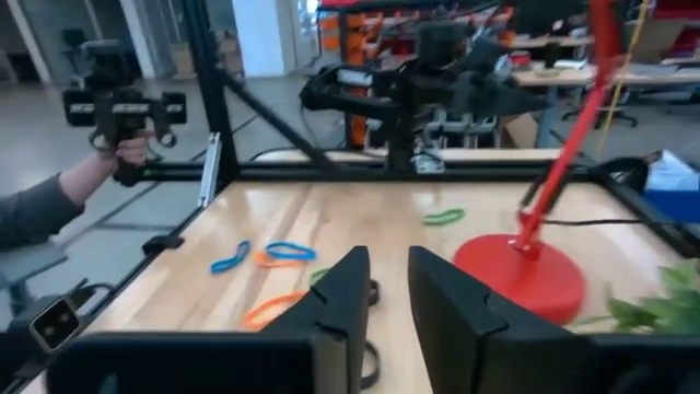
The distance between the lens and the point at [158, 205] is 241.2 cm.
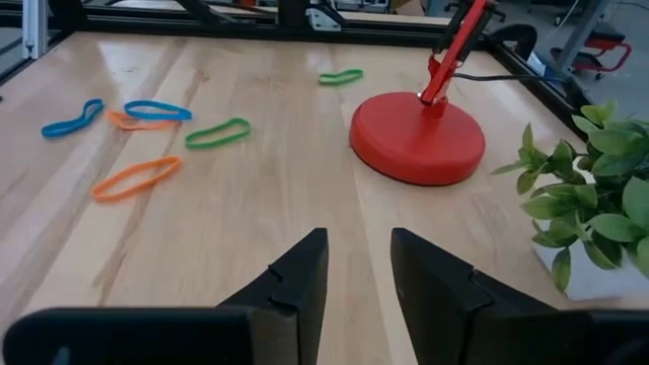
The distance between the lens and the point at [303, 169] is 32.8 cm.
